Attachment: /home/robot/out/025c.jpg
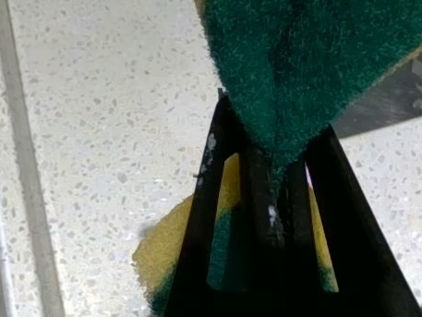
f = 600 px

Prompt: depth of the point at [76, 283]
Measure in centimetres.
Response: 30.8 cm or so.

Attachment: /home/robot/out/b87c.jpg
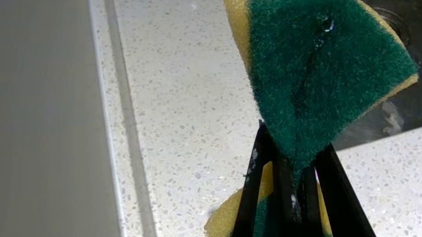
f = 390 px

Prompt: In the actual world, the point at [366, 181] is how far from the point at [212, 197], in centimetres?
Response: About 12.8 cm, straight-line.

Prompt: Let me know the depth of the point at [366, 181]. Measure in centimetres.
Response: 30.2 cm from the camera.

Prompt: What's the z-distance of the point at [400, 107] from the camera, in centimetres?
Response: Its depth is about 55.1 cm.

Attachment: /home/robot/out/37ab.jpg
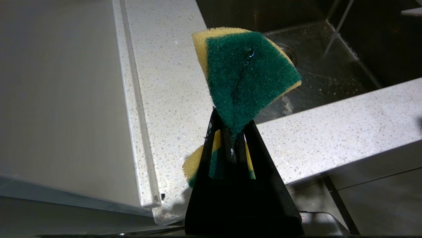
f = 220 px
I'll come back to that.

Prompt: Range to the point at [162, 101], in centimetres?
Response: Around 35.9 cm.

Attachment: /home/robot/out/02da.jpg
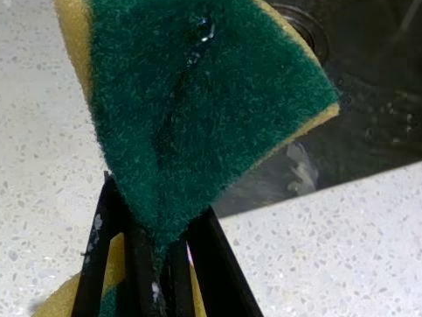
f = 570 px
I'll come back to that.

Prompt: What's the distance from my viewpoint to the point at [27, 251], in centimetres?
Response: Roughly 31.2 cm from the viewpoint.

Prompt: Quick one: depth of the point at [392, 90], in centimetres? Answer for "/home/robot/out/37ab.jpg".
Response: The point at [392, 90] sits about 35.9 cm away.

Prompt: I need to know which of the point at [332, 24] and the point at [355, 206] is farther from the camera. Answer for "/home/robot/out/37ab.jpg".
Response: The point at [355, 206] is more distant.

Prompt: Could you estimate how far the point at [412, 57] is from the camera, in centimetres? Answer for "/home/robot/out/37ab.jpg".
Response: Roughly 49.4 cm.

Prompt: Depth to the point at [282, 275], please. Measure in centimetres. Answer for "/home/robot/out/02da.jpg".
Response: Around 32.4 cm.

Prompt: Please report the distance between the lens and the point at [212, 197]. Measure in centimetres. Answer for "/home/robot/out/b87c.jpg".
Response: That's 32.0 cm.

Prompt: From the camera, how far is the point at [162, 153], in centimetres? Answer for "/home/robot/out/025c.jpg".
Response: About 33.6 cm.

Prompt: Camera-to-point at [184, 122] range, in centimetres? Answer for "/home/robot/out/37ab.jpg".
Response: Maybe 34.1 cm.

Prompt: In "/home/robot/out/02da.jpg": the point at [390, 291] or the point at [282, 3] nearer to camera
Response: The point at [390, 291] is closer to the camera.

